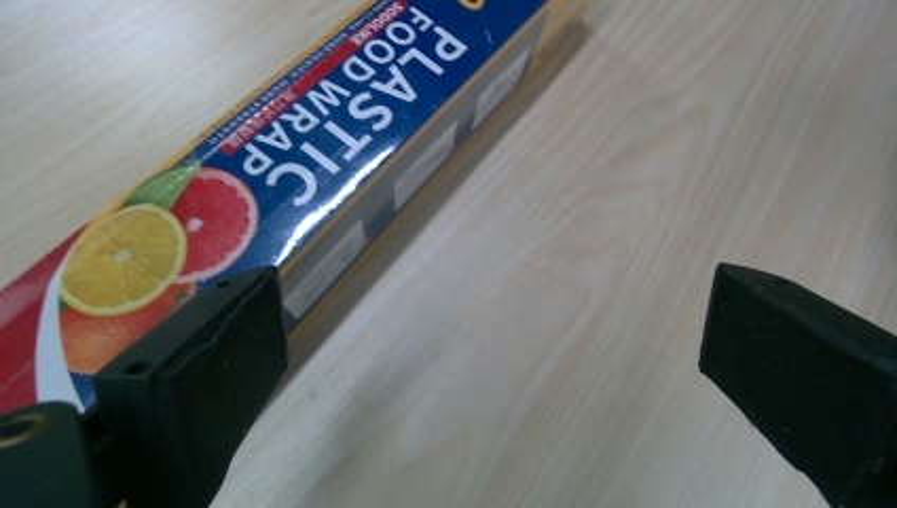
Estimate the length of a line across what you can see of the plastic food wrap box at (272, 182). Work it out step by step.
Actual size ≈ 6.1 cm
Edges: (222, 119), (341, 270)
Size in the image = √((341 - 222)² + (270 - 119)²) = 192 px
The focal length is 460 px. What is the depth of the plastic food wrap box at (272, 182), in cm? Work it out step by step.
Distance = focal length × actual size / size in the image = 460 × 6.1 / 192 = 14.6 cm
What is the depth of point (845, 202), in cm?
21.8
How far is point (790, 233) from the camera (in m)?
0.208
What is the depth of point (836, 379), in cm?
6.5
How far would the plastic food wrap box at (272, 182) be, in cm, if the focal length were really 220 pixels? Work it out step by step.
Distance = focal length × actual size / size in the image = 220 × 6.1 / 192 = 7.0 cm
